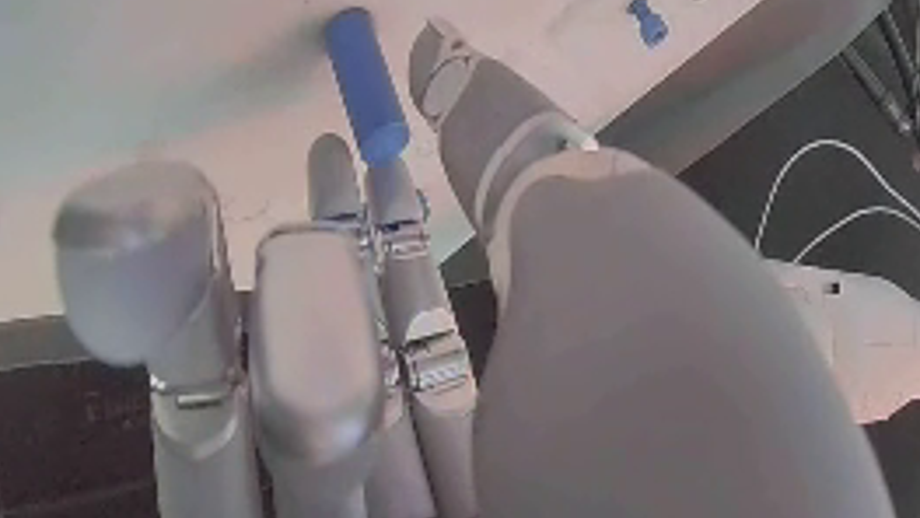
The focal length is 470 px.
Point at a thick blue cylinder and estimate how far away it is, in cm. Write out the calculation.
Pixel: (351, 43)
Opposite edges: (341, 12), (390, 158)
Apparent span = √((390 − 341)² + (158 − 12)²) = 154 px
True span ≈ 4.3 cm
Distance = focal length × true span / apparent span = 470 × 4.3 / 154 = 13.1 cm
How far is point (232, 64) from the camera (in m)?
0.129
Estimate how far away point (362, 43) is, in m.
0.135
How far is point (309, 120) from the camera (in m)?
0.172
